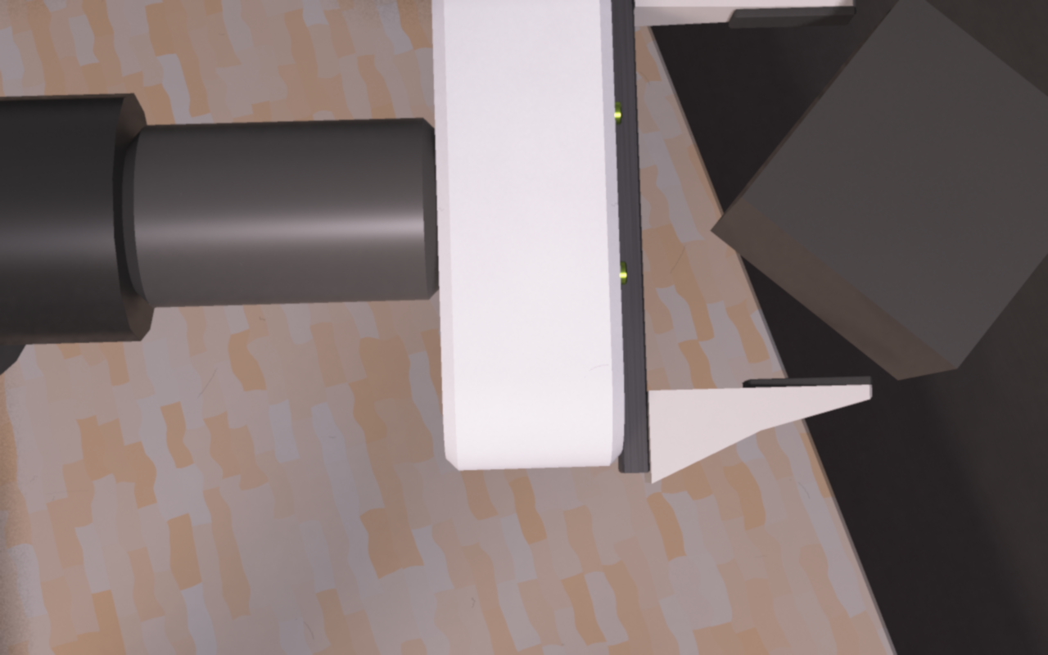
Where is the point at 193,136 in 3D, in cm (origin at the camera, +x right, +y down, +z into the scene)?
(-7.0, -4.1, 39.9)

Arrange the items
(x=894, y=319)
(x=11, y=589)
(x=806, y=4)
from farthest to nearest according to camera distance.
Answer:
1. (x=11, y=589)
2. (x=806, y=4)
3. (x=894, y=319)

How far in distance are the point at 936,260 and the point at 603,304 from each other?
0.07m

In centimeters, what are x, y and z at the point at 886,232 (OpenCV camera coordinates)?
(7.4, -1.9, 38.4)

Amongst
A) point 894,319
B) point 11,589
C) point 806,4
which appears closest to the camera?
point 894,319

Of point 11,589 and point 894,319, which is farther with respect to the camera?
point 11,589

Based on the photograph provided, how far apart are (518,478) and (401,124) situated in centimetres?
38.9

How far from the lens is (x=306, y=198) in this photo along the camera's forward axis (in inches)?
15.40

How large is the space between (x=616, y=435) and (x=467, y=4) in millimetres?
95

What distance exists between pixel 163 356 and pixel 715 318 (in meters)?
0.24

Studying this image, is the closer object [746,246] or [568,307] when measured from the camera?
[568,307]

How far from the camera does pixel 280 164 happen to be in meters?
0.39

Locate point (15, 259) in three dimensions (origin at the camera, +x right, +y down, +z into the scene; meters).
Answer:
(-0.105, -0.014, 0.385)

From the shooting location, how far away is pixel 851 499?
1054 mm

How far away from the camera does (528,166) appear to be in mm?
389

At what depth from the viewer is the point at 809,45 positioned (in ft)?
3.02

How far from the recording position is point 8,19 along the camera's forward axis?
87.3 centimetres

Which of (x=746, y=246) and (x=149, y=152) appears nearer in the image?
(x=149, y=152)

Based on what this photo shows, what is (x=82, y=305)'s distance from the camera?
1.286 feet

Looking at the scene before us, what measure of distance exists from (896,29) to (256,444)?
0.45 m

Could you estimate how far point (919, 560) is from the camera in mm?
963

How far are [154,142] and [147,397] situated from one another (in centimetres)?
40.7

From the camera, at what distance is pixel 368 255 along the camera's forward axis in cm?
39.4
